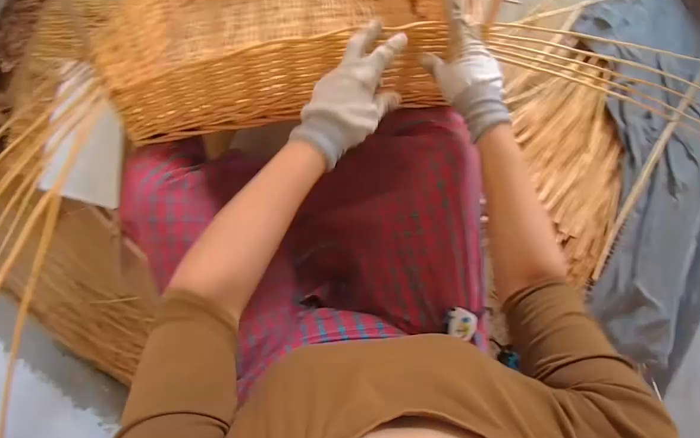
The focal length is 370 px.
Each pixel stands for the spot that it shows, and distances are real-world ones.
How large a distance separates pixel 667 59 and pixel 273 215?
142.3 centimetres

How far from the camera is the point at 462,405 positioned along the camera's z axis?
0.745 feet

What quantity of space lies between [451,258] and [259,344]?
0.965ft

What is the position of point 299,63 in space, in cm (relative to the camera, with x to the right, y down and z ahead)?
(-7.0, -20.8, 46.2)

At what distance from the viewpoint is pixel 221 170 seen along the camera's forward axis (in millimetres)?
572

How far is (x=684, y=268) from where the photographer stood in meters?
0.882

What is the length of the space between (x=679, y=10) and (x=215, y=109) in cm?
169.5

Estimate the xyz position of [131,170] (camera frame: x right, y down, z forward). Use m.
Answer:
(-0.327, -0.064, 0.474)

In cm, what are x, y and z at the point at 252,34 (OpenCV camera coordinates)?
(-19.8, -35.7, 64.0)

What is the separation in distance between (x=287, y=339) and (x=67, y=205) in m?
0.760

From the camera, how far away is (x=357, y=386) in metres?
0.244

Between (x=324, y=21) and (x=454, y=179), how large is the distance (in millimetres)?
441

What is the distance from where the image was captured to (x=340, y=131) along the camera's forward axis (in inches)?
15.27

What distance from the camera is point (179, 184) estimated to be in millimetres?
454

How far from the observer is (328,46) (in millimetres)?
444

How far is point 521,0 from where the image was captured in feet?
2.769

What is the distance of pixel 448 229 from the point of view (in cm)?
48.0
